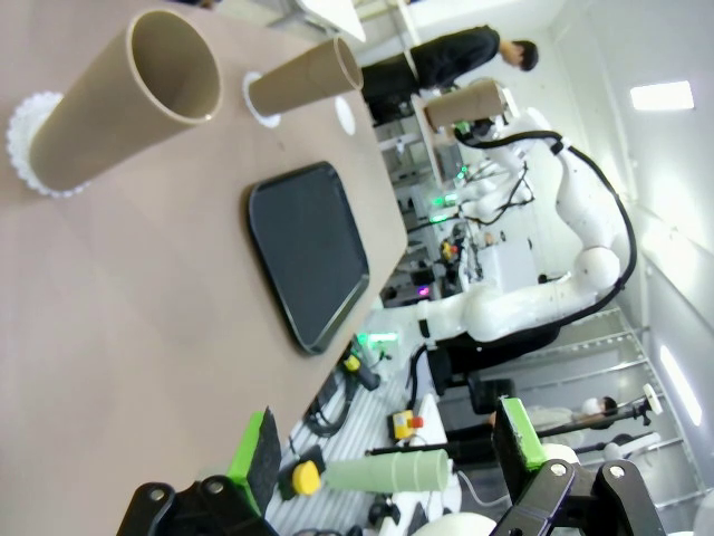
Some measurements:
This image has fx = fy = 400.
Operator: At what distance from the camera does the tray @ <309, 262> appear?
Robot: 643 millimetres
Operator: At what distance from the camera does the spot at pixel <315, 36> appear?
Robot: 3302 millimetres
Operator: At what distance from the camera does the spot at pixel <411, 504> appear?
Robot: 1027 millimetres
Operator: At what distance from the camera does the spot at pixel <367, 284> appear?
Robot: 816 millimetres
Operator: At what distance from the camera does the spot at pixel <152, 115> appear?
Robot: 199 millimetres
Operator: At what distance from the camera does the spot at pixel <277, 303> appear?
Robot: 545 millimetres
